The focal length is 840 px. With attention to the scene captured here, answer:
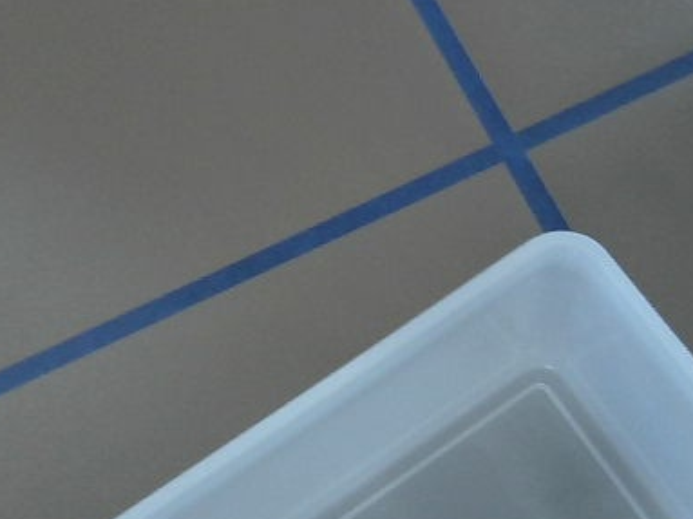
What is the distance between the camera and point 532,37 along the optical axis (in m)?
0.370

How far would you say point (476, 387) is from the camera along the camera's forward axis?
315 millimetres

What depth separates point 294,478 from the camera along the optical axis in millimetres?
315

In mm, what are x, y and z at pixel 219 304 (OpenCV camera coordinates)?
(-52, 19, 350)

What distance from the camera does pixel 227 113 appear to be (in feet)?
1.261

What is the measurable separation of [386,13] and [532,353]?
17.4 cm

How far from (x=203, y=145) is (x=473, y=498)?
0.192m

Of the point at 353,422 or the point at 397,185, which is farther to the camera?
the point at 397,185

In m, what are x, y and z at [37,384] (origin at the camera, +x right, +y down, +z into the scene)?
(-0.125, 0.051, 0.352)

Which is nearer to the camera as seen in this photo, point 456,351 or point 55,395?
point 456,351

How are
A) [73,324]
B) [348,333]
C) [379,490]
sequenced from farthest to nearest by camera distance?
1. [73,324]
2. [348,333]
3. [379,490]

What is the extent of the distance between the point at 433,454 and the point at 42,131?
233mm

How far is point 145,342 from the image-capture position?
0.350m

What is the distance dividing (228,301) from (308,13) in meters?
0.143

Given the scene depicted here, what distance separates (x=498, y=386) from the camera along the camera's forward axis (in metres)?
0.313

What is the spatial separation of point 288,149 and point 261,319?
0.078 metres

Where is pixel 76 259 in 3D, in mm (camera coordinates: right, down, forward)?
(-115, 0, 371)

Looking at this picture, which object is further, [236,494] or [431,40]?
[431,40]

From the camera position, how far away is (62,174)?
0.388 metres

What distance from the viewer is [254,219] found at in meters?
0.362

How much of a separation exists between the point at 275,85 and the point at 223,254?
0.272ft

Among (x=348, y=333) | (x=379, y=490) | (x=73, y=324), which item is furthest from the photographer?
(x=73, y=324)

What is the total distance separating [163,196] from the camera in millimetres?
374
